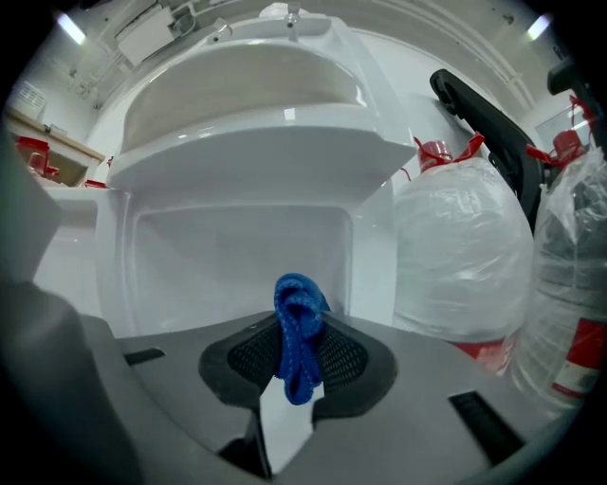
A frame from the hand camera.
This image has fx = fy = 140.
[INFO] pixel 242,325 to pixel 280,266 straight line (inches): 7.3
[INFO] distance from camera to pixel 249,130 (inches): 2.6
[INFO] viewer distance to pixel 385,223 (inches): 3.9
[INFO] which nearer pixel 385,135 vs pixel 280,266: pixel 385,135
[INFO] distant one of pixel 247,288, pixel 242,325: pixel 247,288
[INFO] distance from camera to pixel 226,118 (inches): 2.6
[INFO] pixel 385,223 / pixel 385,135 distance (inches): 2.3
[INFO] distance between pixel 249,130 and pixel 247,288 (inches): 10.2
